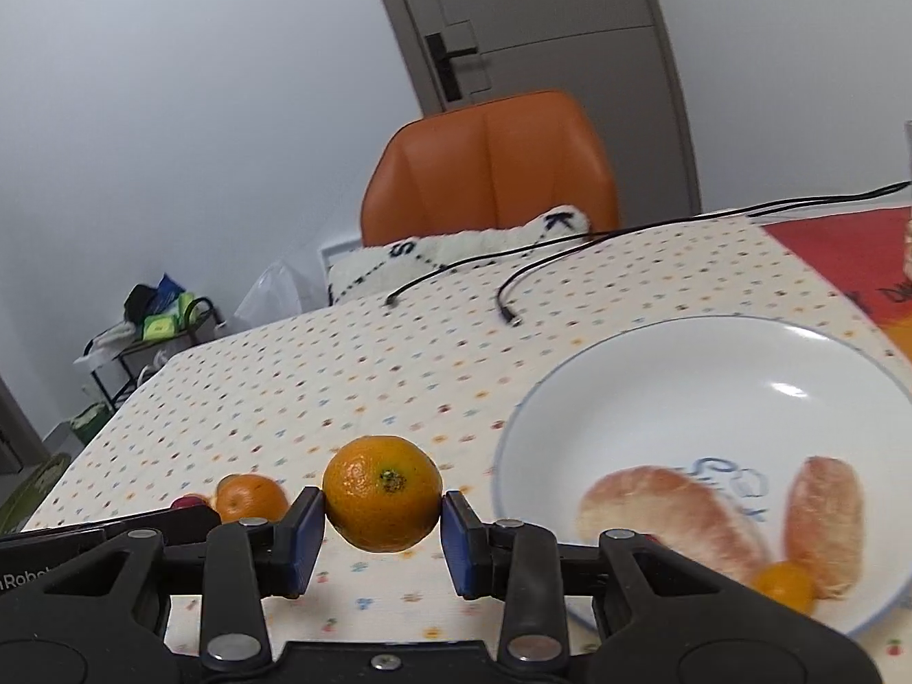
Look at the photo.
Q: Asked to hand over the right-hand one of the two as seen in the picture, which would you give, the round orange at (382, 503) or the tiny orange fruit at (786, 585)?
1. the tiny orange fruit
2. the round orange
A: 1
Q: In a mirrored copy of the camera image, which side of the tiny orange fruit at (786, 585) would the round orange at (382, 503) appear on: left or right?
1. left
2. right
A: 2
